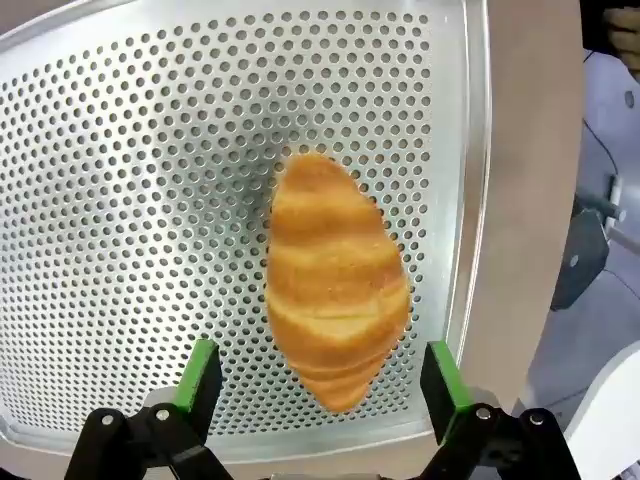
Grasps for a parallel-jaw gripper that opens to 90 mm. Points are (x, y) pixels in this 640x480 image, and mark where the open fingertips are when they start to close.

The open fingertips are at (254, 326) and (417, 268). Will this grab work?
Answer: Yes

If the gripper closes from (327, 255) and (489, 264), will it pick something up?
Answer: No

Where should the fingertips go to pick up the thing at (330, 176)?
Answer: [[241, 301], [417, 305]]

